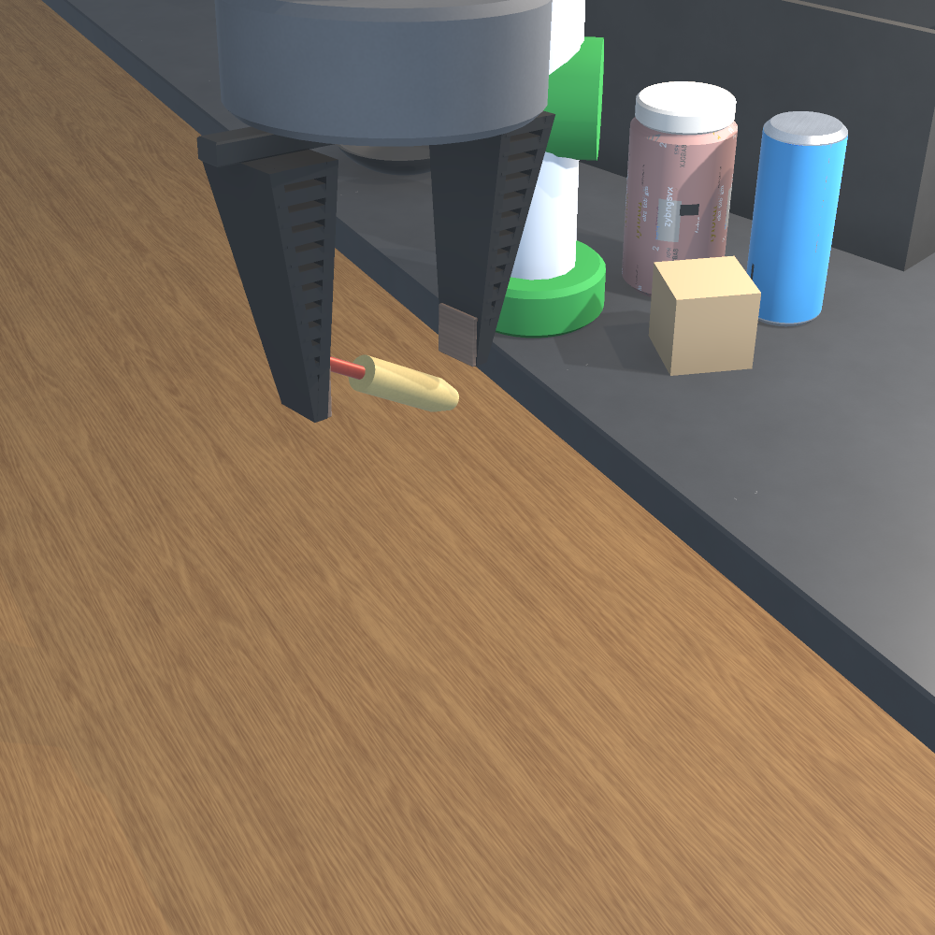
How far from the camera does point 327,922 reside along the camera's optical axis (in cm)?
125.2

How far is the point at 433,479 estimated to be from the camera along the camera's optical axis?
1851 millimetres

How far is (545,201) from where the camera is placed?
0.864 meters

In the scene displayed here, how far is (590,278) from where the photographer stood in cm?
89.6

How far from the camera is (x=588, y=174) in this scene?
3.728 ft

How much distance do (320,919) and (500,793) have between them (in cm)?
23.0

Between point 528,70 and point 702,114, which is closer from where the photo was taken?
point 528,70

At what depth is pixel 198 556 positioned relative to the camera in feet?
5.623

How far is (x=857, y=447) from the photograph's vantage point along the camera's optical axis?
0.786 m

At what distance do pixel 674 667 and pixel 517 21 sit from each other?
128.4 centimetres

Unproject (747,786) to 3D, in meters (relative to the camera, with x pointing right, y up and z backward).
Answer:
(0.289, -0.330, -1.383)

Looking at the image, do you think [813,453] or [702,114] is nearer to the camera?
[813,453]

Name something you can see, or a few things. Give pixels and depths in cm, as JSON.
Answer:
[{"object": "jar", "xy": [678, 177], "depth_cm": 88.5}, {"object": "plug", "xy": [396, 383], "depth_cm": 38.2}]

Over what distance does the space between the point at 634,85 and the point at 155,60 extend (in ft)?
1.905

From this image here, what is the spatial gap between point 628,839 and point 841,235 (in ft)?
2.116

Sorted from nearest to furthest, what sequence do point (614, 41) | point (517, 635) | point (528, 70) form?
point (528, 70) → point (614, 41) → point (517, 635)

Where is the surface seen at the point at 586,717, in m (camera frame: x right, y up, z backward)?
(0.131, -0.274, -1.468)

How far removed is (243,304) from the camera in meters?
2.292
